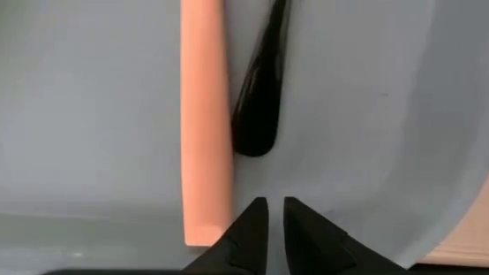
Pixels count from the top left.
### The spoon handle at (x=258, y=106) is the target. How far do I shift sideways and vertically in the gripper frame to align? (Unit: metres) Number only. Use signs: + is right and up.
(-0.008, 0.037)

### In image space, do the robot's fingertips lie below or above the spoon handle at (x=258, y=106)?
below

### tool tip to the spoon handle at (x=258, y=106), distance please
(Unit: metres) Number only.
0.039

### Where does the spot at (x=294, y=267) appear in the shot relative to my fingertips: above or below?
below

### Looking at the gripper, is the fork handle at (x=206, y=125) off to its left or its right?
left

